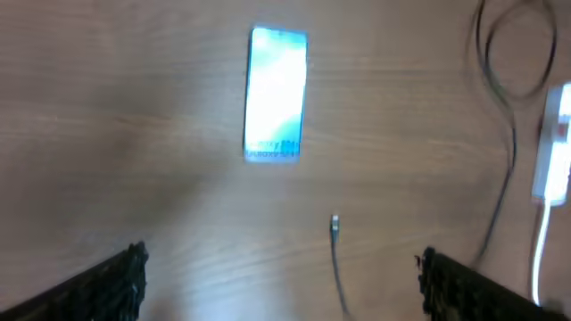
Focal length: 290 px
closer one? the spot at pixel (447,35) / the spot at pixel (199,56)
Tell me briefly. Answer: the spot at pixel (199,56)
Depth-wise, which is further back, the spot at pixel (20,294) or the spot at pixel (412,218)? Tell me briefly. Answer: The spot at pixel (412,218).
Depth of the spot at pixel (309,260) from the viewer in centimetres? Round it. Tell me briefly. Answer: I'd say 43 cm.
How far is the spot at pixel (447,35) located from the spot at pixel (20,294) in centimetres? Round it. Tell me briefly. Answer: I get 66 cm.
Looking at this photo, what's the depth of the spot at pixel (527,223) in centimetres? Round it. Tell me briefly. Answer: Depth: 56 cm.
the camera and the spot at pixel (516,102) less than 27 cm apart? Reply YES or NO. Answer: NO
Distance, the spot at pixel (527,223) to the spot at pixel (412,218) in centimetres? Round it. Tell me briefly. Answer: About 28 cm, straight-line.
